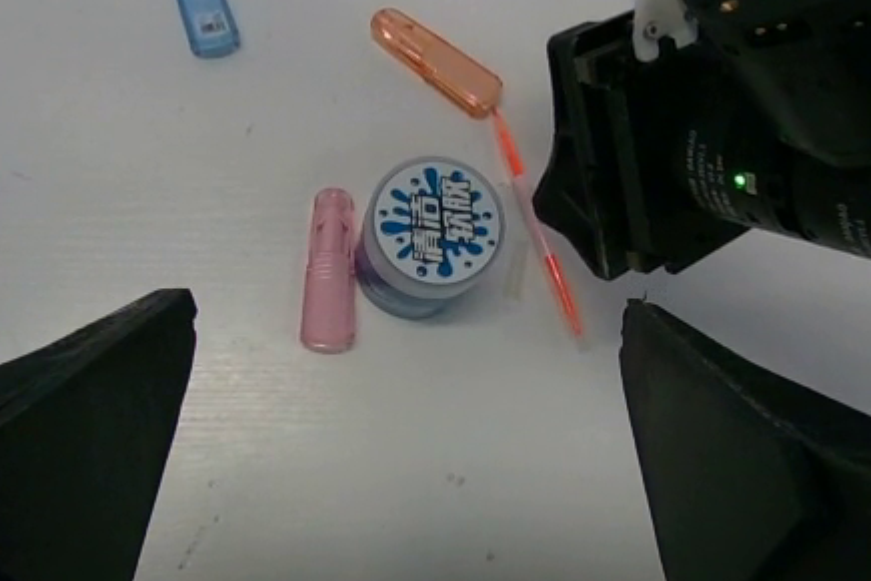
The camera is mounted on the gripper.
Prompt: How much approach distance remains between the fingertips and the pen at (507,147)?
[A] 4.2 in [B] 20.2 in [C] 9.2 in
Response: [C] 9.2 in

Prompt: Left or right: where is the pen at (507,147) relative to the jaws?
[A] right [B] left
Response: [A] right

